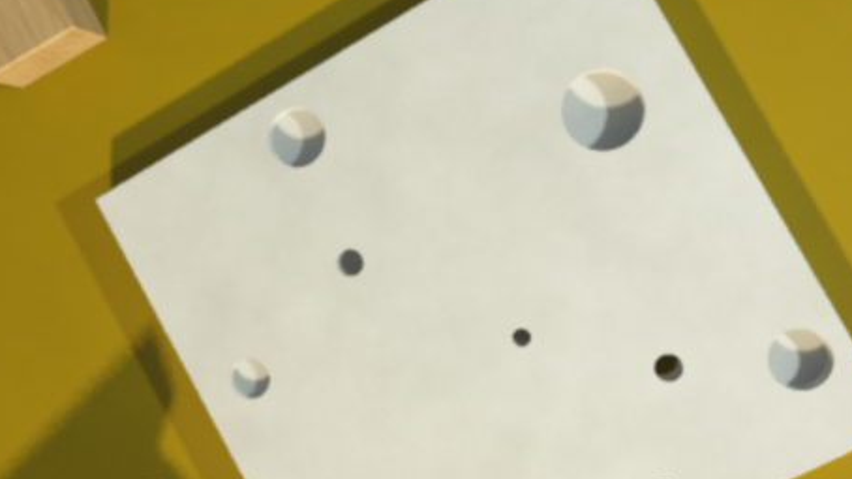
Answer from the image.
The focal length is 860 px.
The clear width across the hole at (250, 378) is 0.6in.
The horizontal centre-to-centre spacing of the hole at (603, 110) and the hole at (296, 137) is 4.3in.
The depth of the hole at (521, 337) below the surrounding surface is 0.4in.
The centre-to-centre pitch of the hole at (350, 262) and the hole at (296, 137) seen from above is 1.9in.
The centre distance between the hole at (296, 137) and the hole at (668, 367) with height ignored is 6.0in.
